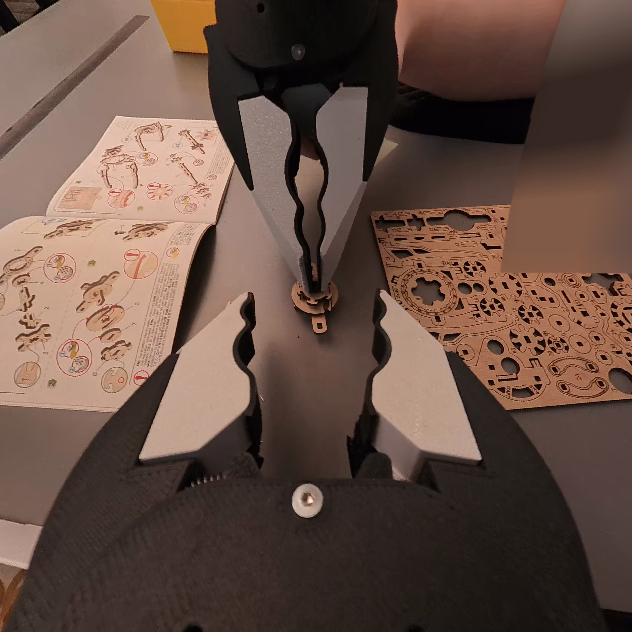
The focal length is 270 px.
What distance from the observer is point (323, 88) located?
143mm

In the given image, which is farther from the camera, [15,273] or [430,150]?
[430,150]

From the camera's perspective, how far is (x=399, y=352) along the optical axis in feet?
0.299

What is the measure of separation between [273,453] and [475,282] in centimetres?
17.9

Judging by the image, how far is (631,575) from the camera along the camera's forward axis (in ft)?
0.401

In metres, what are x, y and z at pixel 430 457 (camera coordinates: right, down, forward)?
(0.026, 0.033, 0.061)

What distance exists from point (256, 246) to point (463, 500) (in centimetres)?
19.9

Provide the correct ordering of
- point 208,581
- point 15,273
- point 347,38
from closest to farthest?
point 208,581
point 347,38
point 15,273

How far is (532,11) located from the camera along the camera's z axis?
0.697ft

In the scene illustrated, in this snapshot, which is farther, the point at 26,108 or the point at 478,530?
the point at 26,108

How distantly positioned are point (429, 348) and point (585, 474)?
0.136 meters

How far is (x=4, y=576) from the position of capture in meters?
0.118

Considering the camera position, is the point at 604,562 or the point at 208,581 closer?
the point at 208,581

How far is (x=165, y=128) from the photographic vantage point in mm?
282

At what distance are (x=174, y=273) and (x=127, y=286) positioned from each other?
30 millimetres

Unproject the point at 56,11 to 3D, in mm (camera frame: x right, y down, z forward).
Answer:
(-425, -499, 435)

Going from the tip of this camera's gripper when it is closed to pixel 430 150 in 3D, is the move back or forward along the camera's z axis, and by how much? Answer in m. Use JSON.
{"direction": "forward", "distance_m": 0.120}

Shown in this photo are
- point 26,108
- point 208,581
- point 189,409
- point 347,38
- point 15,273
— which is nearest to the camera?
point 208,581

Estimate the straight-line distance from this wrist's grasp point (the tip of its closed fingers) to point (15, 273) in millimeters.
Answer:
200

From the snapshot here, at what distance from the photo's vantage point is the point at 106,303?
0.171 m

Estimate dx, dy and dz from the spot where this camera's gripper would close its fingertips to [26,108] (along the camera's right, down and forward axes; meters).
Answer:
(-0.326, -0.219, 0.146)

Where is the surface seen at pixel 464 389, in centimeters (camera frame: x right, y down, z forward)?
(4.3, 2.1, 7.7)

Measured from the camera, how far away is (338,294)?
176mm

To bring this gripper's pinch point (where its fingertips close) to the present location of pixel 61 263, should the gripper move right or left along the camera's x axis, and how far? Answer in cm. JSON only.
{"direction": "left", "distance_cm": 17.1}

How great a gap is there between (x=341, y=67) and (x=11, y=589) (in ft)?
0.925

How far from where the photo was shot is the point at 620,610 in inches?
4.60

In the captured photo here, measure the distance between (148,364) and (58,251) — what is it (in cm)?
10.8
